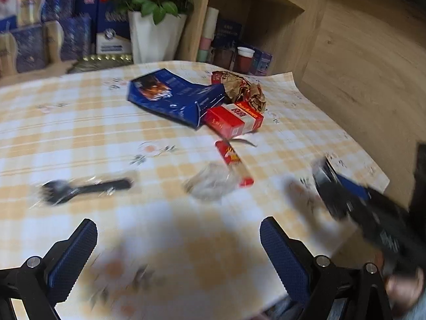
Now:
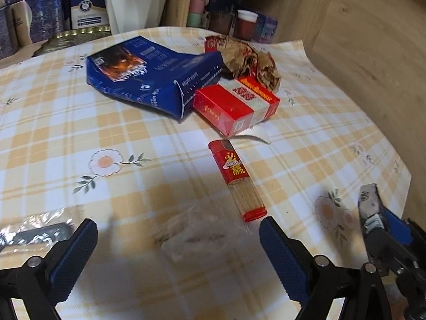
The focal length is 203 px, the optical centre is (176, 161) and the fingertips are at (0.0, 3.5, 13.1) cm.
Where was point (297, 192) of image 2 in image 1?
[275, 175]
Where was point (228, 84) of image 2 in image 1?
[228, 106]
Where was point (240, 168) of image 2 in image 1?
[236, 156]
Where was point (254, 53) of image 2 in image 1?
[247, 85]
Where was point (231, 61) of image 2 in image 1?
[230, 91]
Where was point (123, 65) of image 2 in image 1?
[155, 89]
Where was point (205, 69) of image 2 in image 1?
[213, 96]
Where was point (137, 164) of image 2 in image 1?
[171, 151]
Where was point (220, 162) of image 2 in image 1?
[223, 153]
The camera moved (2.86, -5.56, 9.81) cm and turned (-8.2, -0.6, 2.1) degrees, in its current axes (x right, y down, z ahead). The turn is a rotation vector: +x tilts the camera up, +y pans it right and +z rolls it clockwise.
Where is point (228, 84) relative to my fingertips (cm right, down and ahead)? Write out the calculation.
Match in image 1: (228, 106)
Lens distortion: too large to triangulate
Depth by eye ≈ 21.5 cm
Right of the camera ≈ 5.9 cm
Down from the camera ≈ -8.7 cm
Offset = (right, down, depth) − fingertips = (5.9, -8.7, 21.5) − (0.0, 3.5, 13.1) = (5.9, -12.2, 8.4) cm
If I closed now, would that point be between the fingertips? no
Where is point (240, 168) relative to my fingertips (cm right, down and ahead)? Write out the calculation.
Match in image 1: (236, 156)
Lens distortion: small
Corrected for the turn = (236, 156) rotated by (8.2, 0.6, -2.1) degrees = (238, 124)
Disparity in y = 124 − 168 = -44 px
Pixels from centre = 124 − 161 = -37 px
Depth = (focal length × move down − pixels from centre × move ahead) / disparity = (203 × (-5.56) − (-37) × 9.81) / (-44) = (-1128.68 − (-362.97)) / (-44) = -765.71 / (-44) = 17.4 cm
Right of the camera = (x − centre x) × depth / focal length = (240 − 176) × 17.4 / 203 = 5.5 cm
Down from the camera = (y − centre y) × depth / focal length = (168 − 161) × 17.4 / 203 = 0.6 cm
Offset = (right, down, depth) − fingertips = (5.5, 0.6, 17.4) − (0.0, 3.5, 13.1) = (5.5, -2.9, 4.3) cm
If I closed now, would that point be between the fingertips? no
